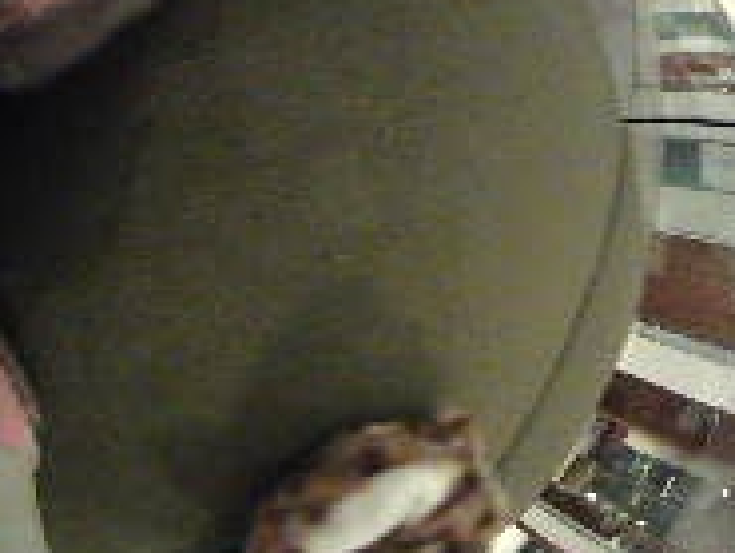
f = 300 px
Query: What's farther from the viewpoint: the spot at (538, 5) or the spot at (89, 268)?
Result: The spot at (538, 5).
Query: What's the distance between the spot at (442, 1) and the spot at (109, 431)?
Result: 22.0 cm.
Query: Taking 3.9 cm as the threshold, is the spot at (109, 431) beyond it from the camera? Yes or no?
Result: Yes.
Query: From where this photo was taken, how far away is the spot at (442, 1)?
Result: 10.4 cm.
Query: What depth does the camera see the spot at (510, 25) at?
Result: 13.3 cm.
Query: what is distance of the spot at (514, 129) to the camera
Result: 15.0 cm.
